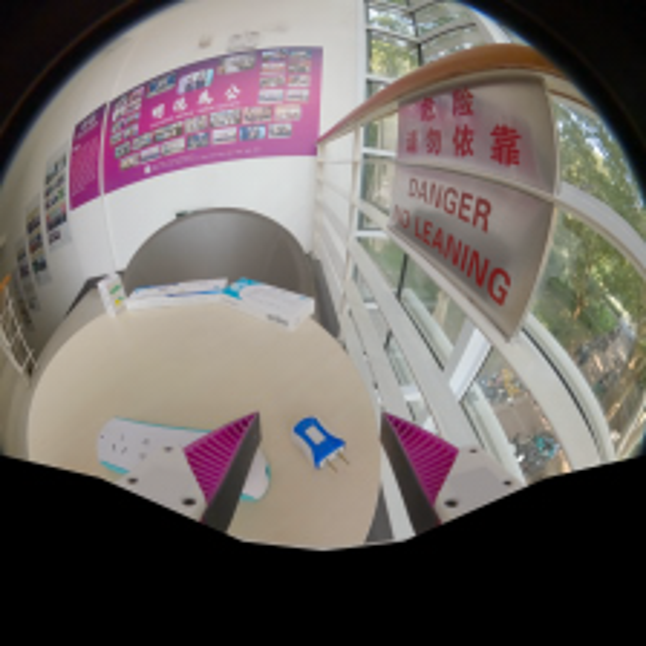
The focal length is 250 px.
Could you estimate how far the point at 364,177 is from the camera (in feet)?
6.843

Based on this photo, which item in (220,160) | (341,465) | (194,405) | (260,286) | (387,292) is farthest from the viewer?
(220,160)

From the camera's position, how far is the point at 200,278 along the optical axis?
98.3cm

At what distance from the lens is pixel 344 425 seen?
245 mm

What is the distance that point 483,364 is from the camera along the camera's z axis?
1.453m

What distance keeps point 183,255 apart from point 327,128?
159.6 centimetres

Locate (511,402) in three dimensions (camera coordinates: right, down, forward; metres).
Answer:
(1.382, 0.588, 1.386)

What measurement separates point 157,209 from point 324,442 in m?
2.474

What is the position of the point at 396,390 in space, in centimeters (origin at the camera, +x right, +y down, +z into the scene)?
(17.4, 16.3, 56.9)

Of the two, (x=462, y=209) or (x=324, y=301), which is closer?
(x=462, y=209)

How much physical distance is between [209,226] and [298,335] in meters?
0.848

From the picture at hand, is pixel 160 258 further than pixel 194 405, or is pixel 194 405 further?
pixel 160 258

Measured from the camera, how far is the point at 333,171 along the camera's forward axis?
1.837m

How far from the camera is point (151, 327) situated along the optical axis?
35.8cm

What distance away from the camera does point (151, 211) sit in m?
1.770

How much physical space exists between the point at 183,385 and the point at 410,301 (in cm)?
274.6

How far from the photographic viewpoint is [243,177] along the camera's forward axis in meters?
1.780

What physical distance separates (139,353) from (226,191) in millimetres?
1987

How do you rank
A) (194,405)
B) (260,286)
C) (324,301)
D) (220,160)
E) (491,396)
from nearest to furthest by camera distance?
(194,405)
(260,286)
(324,301)
(491,396)
(220,160)

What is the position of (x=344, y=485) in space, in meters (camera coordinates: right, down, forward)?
(0.019, 0.146, 0.190)

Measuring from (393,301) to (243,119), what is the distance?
6.478 ft

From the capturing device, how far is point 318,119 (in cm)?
155.1
